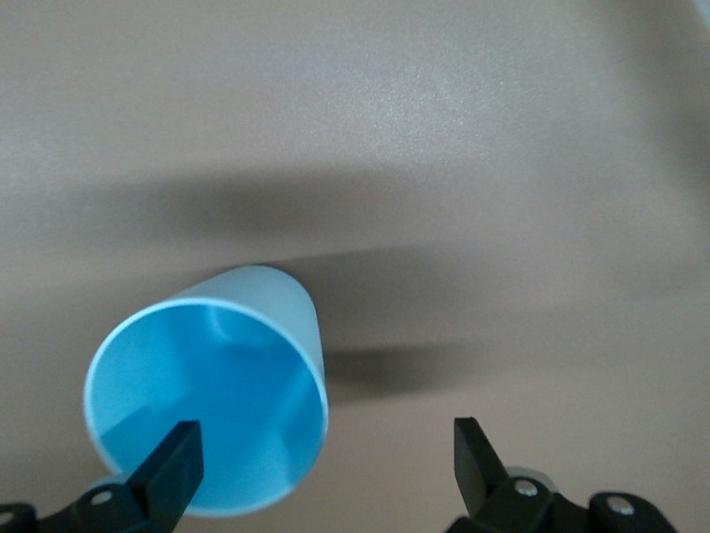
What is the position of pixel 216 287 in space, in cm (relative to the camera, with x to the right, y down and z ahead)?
(-5.3, 0.7, 16.1)

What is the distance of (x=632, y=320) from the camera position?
0.221 metres

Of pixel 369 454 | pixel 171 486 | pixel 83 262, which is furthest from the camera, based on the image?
pixel 369 454

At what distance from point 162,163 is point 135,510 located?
0.146 m

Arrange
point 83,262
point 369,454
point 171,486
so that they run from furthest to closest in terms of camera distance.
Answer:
point 369,454
point 83,262
point 171,486

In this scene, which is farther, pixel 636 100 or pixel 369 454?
pixel 369 454

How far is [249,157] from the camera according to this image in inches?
7.68

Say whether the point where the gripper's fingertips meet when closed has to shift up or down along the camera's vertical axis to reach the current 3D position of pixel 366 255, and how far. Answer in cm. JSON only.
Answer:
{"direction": "up", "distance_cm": 6.6}

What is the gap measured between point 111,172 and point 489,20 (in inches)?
7.13

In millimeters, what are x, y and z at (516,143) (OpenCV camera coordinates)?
(73, -57, 197)

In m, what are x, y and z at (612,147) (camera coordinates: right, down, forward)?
(0.119, -0.056, 0.198)

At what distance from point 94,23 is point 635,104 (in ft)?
0.785

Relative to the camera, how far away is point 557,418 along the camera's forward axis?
0.235 meters

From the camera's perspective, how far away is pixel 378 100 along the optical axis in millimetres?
190

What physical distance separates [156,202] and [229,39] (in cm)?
7.9

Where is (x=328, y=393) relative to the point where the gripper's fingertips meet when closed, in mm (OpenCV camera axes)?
(-5, 7, 64)

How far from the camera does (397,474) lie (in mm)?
241

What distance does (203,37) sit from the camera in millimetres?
182

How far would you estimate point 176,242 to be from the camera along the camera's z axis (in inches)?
8.03

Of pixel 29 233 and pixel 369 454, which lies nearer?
pixel 29 233

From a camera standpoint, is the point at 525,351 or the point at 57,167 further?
the point at 525,351

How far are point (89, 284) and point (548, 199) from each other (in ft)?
0.741

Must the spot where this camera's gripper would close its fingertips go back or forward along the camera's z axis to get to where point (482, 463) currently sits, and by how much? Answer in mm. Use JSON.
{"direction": "back", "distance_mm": 46}

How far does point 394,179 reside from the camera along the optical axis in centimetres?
20.0

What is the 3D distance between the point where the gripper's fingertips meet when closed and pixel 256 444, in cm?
3.3

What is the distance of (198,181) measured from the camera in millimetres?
197

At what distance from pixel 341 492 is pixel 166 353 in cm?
13.1
